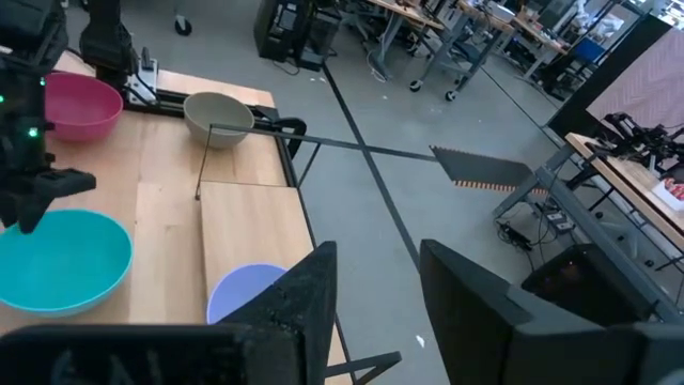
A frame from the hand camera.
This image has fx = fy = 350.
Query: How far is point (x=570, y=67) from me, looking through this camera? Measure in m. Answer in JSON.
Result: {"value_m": 5.60}
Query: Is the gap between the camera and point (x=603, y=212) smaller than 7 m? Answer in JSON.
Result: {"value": true}
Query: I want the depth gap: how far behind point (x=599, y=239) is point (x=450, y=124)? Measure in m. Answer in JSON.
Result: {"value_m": 1.51}
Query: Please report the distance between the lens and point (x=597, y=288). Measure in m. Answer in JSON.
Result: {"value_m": 1.87}
